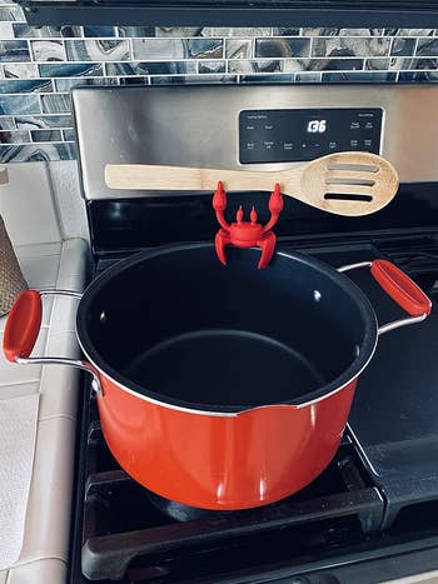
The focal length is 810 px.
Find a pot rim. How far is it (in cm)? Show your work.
Position in the image: (229, 410)
Opposite edges: (76, 335), (377, 343)
Size in the image = sqrt((377 - 76)^2 + (343 - 335)^2) = 301 px
Physical size: about 23.3 cm
Distance from the camera = focal length * physical size / size in the image = 810 * 23.3 / 301 = 62.7 cm
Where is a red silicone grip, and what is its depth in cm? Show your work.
Position in the image: (401, 288)
Opposite edges: (373, 261), (429, 313)
Size in the image = sqrt((429 - 373)^2 + (313 - 261)^2) = 76 px
Physical size: about 6.9 cm
Distance from the camera = focal length * physical size / size in the image = 810 * 6.9 / 76 = 73.5 cm
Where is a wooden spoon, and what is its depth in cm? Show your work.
Position in the image: (295, 183)
Opposite edges: (105, 175), (396, 185)
Size in the image = sqrt((396 - 105)^2 + (185 - 175)^2) = 291 px
Physical size: about 29.2 cm
Distance from the camera = focal length * physical size / size in the image = 810 * 29.2 / 291 = 81.3 cm
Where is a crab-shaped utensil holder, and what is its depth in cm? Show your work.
Position in the image: (247, 228)
Opposite edges: (219, 223), (274, 234)
Size in the image = sqrt((274 - 219)^2 + (234 - 223)^2) = 56 px
Physical size: about 5.4 cm
Distance from the camera = focal length * physical size / size in the image = 810 * 5.4 / 56 = 78.1 cm
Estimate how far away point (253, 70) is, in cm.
92.4
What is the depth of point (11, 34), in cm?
86.4
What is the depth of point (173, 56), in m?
0.900
